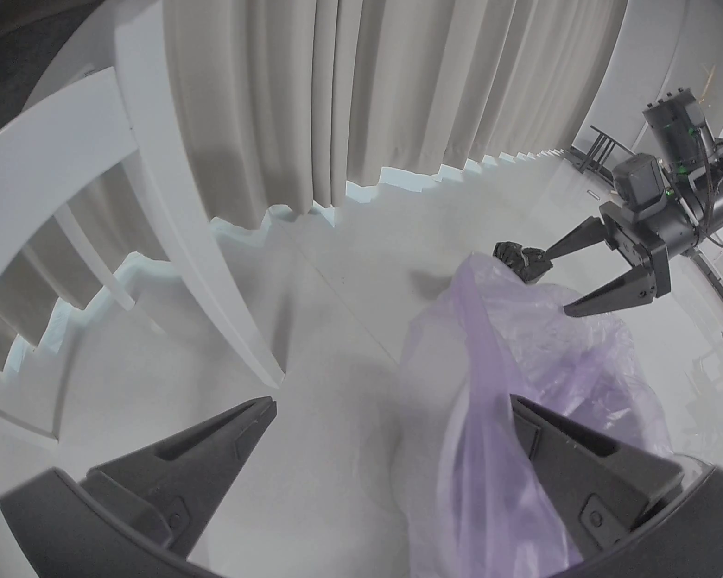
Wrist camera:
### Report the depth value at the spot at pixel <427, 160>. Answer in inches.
About 28.5in.

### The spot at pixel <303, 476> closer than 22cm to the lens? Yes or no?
No.

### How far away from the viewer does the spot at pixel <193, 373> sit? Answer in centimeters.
About 33.9cm.

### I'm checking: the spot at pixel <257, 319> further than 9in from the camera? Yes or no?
Yes.

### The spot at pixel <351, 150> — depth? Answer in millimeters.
About 600mm.

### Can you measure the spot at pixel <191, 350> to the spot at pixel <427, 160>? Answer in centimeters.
About 82.8cm.

